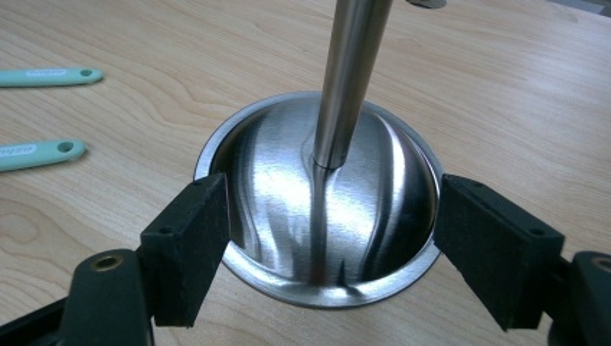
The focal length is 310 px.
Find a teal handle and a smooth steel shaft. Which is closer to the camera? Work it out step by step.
Teal handle: pixel (22, 154), depth ≈ 16.7 cm
Smooth steel shaft: pixel (355, 64), depth ≈ 11.5 cm
Comparison: 11.5 < 16.7
Closer: smooth steel shaft
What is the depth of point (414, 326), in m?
0.138
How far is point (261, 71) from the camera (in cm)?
23.9
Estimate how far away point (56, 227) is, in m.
0.153
